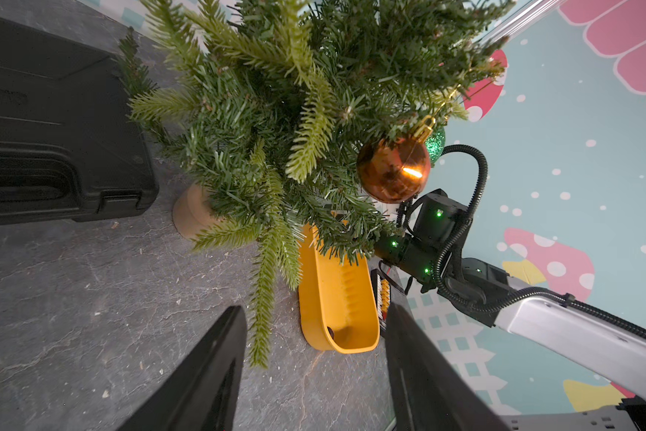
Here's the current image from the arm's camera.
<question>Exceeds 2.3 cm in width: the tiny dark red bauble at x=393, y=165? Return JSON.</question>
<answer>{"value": true}</answer>
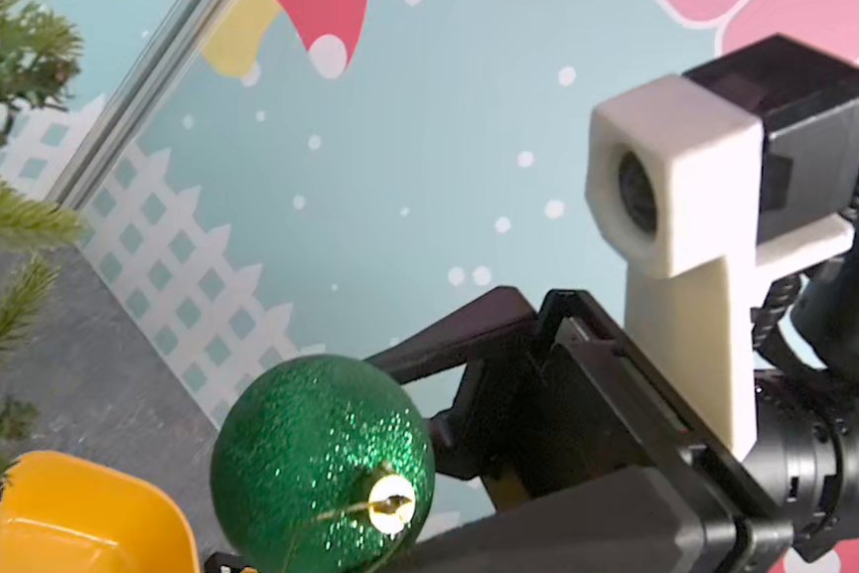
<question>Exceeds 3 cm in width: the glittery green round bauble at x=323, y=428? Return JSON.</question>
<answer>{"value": true}</answer>
